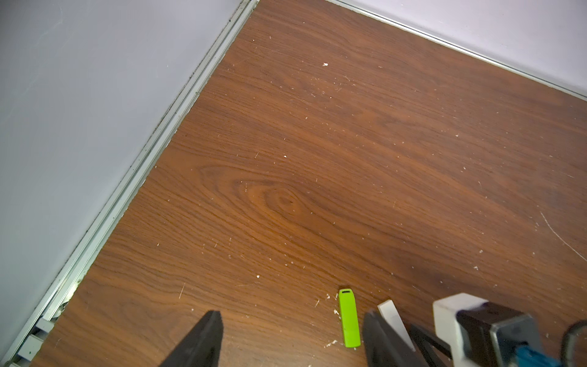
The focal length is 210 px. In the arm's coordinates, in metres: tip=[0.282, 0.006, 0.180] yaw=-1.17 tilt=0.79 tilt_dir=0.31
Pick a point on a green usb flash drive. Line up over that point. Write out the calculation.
Green usb flash drive: at (349, 317)
Spot straight below the gripper: (281, 283)
Gap right in the picture ~ 0.080 m
Gap up in the picture ~ -0.035 m
Picture right, in the arm's axes = (cos(yaw), sin(yaw)) = (cos(-1.17), sin(-1.17)) = (0.390, -0.921)
Picture up, in the arm's axes = (-sin(yaw), cos(yaw)) = (0.921, 0.390)
Move = gap right * picture right + gap up * picture up = 0.080 * (0.390, -0.921) + (-0.035) * (0.921, 0.390) = (-0.001, -0.087) m
New position = tip + move = (0.282, 0.006) + (-0.001, -0.087) = (0.281, -0.081) m
Length of the move = sqrt((-0.001)**2 + (-0.087)**2) = 0.087 m
Lined up to begin with (within 0.02 m)? 0.087 >= 0.02, so no
